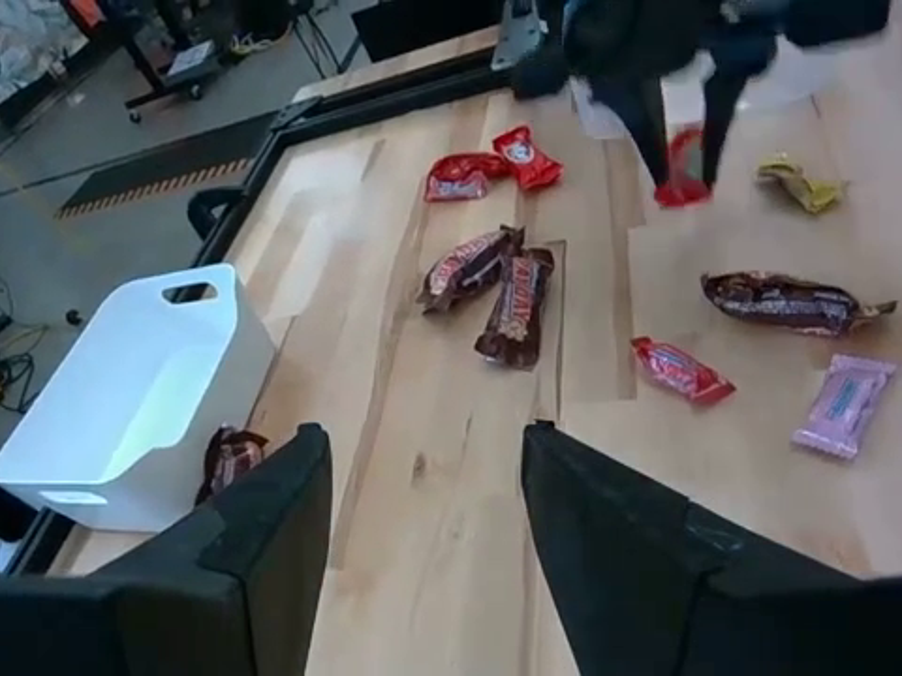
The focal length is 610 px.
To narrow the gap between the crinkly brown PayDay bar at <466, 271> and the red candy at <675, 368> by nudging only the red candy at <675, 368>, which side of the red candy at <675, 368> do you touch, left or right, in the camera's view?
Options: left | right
right
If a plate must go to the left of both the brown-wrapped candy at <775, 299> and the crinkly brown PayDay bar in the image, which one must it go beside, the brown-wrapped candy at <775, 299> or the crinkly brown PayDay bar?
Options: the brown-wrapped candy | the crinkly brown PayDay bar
the crinkly brown PayDay bar
